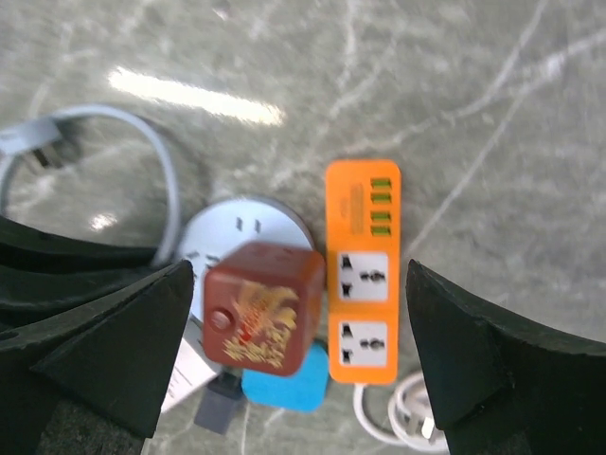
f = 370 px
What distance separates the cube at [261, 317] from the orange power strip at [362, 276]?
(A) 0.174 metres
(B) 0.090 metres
(B) 0.090 metres
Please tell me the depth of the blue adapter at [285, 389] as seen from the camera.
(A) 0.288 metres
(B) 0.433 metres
(A) 0.288 metres
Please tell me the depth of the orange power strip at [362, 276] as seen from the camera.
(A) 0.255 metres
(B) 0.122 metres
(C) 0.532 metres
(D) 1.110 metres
(A) 0.255 metres
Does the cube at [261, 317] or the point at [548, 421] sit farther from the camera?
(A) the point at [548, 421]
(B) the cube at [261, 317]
(B) the cube at [261, 317]
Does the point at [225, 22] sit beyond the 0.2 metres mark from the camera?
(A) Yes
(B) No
(A) Yes
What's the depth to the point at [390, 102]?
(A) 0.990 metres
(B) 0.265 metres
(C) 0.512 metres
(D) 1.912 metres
(B) 0.265 metres
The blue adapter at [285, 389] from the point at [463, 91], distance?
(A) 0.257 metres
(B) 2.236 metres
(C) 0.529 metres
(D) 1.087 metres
(A) 0.257 metres
